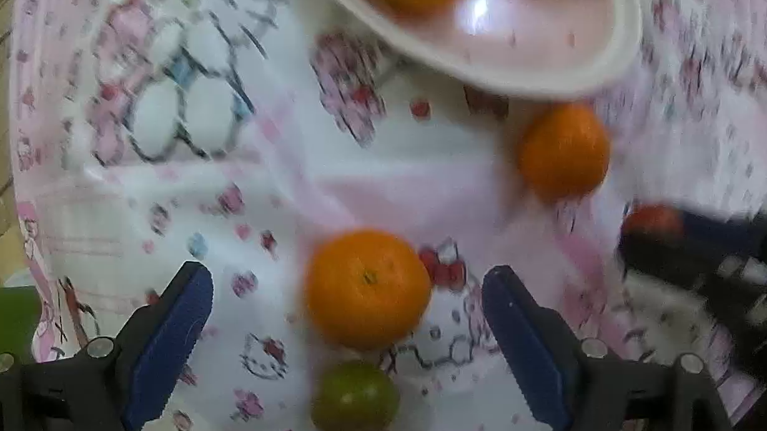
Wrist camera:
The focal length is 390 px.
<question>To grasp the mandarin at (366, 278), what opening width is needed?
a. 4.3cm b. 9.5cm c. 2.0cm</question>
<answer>a. 4.3cm</answer>
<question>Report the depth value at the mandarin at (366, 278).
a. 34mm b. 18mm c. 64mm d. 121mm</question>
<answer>d. 121mm</answer>
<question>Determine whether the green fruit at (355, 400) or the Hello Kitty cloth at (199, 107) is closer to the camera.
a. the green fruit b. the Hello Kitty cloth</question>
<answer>a. the green fruit</answer>
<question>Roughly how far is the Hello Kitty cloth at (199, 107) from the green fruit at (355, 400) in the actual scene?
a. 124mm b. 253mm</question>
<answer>a. 124mm</answer>
